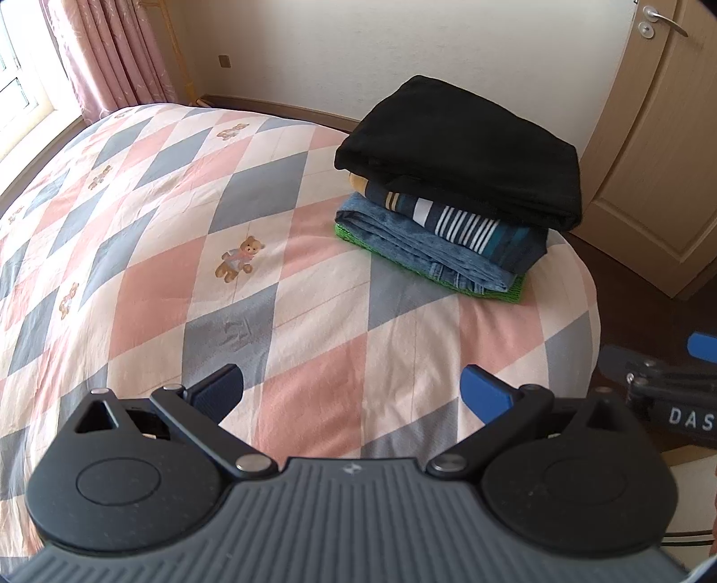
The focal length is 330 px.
Quick one: depth of the spot at pixel x=361, y=20 in centimetres? Just the number. Answer: 106.1
How far does the spot at pixel x=575, y=191 lie from the point of view of this shot in centimetres? Just the number. Answer: 30.6
Is the spot at pixel x=441, y=77 more than 180cm from where the picture was taken? Write 1 for yes and 0 for no. Answer: 0
